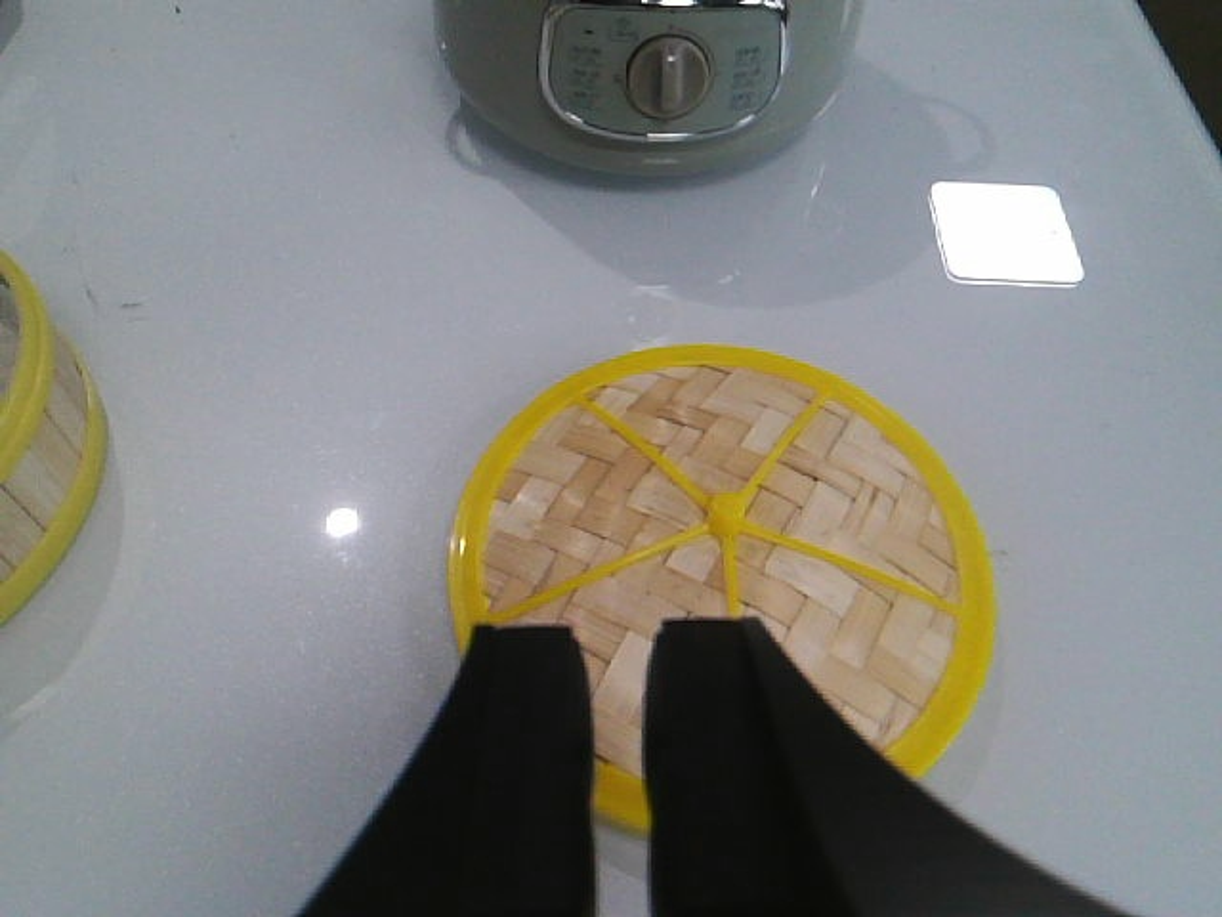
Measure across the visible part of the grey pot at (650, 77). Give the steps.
Real span: about 21.2 cm
Edge pixels: (461, 87), (837, 87)
Apparent span = 837 - 461 = 376 px
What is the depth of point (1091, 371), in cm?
47.7
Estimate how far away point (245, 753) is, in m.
0.35
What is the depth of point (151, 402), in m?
0.45
